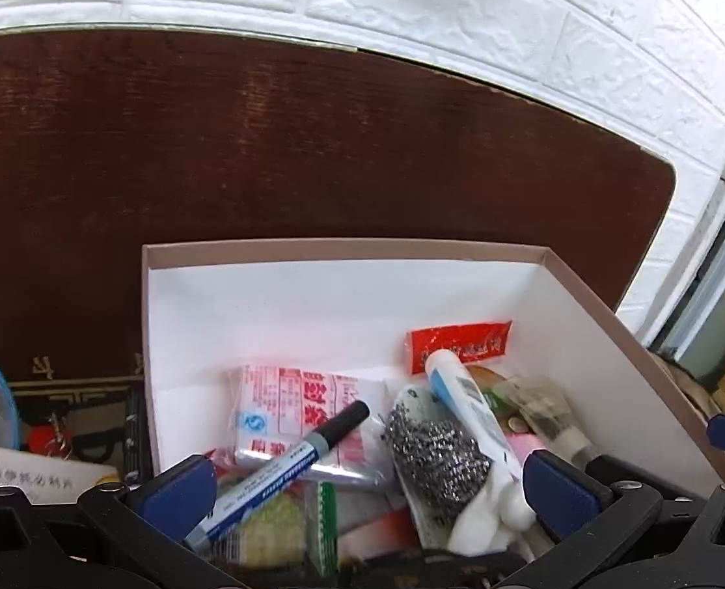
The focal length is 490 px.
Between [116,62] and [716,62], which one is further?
[716,62]

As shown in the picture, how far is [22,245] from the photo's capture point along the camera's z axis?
22.4 centimetres

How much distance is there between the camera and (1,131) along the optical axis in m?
0.187

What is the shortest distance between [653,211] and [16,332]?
540 mm

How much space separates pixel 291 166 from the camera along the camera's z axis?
267 mm

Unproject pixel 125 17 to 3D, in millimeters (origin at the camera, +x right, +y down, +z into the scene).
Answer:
(-124, -150, 206)

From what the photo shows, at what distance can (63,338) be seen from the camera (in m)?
0.266

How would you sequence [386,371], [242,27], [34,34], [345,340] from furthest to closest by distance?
1. [386,371]
2. [345,340]
3. [242,27]
4. [34,34]

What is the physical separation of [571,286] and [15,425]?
1.257ft

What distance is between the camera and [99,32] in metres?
0.185

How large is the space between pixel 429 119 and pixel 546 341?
0.202 m

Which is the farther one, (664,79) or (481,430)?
(664,79)

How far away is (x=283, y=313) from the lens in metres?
0.309

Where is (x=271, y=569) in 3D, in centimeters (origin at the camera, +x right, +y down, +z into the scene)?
(-4.3, 12.5, 19.6)

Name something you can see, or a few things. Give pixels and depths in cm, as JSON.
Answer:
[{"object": "blue marker", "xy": [280, 476], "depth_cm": 22.8}, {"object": "white tube", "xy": [465, 397], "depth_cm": 29.7}, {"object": "steel scourer", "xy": [433, 458], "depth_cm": 23.8}, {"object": "pink packet", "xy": [306, 412], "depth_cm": 28.5}, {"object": "orange medicine box", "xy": [20, 479], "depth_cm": 17.8}]

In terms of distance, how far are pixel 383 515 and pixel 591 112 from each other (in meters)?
0.363

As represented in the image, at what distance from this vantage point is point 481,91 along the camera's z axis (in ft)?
0.926

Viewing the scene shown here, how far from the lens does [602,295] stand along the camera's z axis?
0.458 metres
